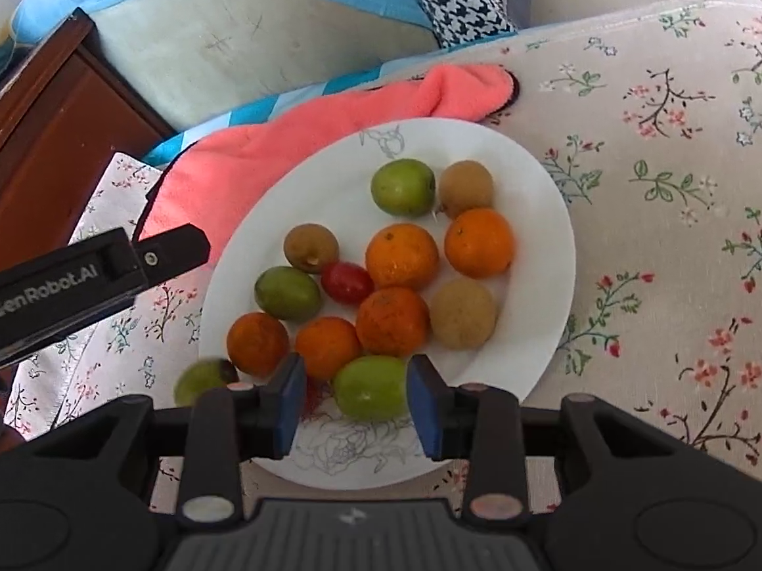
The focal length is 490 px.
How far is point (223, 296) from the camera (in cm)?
28.2
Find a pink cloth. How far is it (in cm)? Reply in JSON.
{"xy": [217, 180], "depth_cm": 33.6}
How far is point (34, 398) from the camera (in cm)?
33.5
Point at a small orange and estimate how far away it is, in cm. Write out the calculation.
Position in the image: (480, 239)
Endpoints: (444, 243), (515, 243)
Apparent size = 515 − 444 = 71 px
Physical size ≈ 3.1 cm
Distance = focal length × physical size ÷ apparent size = 490 × 3.1 ÷ 71 = 21.4 cm
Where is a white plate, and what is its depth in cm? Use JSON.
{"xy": [337, 453], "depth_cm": 19.6}
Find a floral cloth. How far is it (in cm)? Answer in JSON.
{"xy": [728, 317], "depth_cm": 15.4}
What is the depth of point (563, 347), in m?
0.187
